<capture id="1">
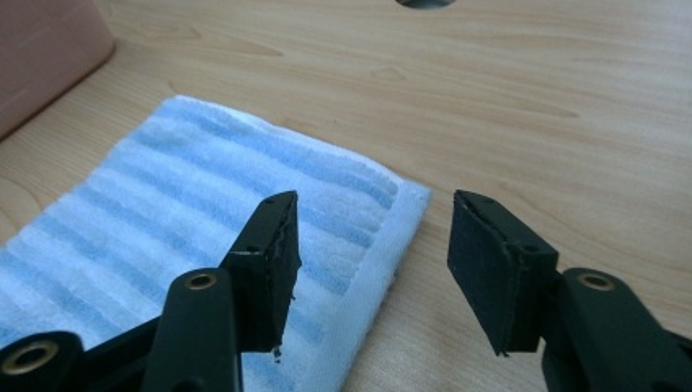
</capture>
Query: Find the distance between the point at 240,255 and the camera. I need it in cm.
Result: About 6.9 centimetres
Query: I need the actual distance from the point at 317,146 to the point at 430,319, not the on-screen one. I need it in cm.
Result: About 8.3 centimetres
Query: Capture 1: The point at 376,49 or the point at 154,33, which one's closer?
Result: The point at 376,49
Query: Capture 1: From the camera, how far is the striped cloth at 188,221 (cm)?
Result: About 14.5 centimetres
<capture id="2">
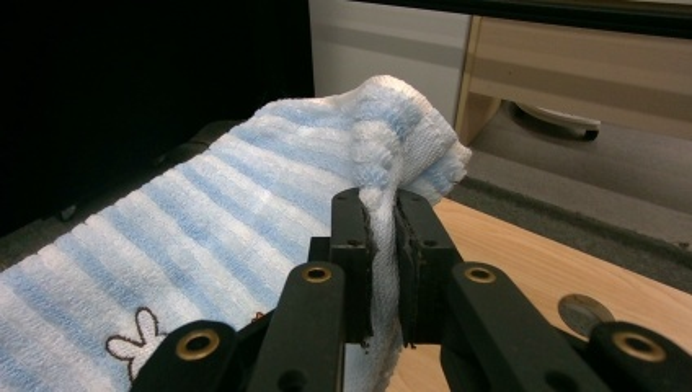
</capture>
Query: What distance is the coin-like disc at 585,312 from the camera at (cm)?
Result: About 34.3 centimetres
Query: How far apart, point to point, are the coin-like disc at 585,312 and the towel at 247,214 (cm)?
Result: About 35.5 centimetres
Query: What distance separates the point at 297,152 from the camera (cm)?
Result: About 16.4 centimetres
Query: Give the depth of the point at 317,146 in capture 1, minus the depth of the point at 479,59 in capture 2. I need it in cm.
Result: -111.4 centimetres
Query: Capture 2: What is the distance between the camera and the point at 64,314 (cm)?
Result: About 10.7 centimetres
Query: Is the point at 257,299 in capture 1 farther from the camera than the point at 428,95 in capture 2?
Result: No
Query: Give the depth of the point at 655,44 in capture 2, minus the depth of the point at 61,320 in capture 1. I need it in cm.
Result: 84.3 centimetres
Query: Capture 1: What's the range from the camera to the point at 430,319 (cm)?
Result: About 12.9 centimetres
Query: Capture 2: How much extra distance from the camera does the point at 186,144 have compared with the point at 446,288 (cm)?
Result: About 157.8 centimetres
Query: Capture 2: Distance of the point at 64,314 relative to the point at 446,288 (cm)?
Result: About 11.3 centimetres
